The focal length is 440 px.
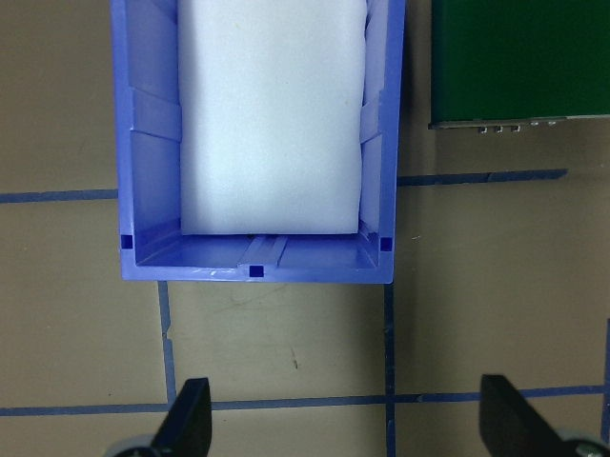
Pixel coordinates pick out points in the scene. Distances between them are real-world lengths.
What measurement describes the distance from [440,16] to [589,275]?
308 millimetres

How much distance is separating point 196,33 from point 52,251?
0.895 ft

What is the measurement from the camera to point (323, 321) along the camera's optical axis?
47.5 centimetres

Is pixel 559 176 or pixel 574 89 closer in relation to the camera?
pixel 574 89

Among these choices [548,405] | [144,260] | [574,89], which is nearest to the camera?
[144,260]

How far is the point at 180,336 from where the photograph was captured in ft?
1.574

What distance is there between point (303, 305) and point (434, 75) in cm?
25.9

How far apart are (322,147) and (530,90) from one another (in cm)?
18.3

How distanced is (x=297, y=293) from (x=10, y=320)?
31.6cm

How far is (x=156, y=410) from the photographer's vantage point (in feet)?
1.619

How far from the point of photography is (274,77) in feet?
1.338

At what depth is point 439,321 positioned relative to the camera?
0.473 metres

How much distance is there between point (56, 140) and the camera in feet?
1.482

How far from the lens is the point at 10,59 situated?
44.1 cm

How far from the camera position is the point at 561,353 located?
0.476 metres

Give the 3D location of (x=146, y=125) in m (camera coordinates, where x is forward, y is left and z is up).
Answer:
(0.336, 0.124, 0.079)

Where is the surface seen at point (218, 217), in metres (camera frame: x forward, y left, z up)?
(0.424, 0.087, 0.011)

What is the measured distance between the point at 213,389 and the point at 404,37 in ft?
1.379

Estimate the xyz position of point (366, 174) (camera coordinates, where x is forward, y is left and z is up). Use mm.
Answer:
(390, -51, 48)

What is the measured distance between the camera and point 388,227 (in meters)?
0.322

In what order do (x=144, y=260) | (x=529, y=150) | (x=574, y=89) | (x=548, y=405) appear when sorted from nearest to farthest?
(x=144, y=260) → (x=574, y=89) → (x=529, y=150) → (x=548, y=405)

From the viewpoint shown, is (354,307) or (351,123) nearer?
(351,123)
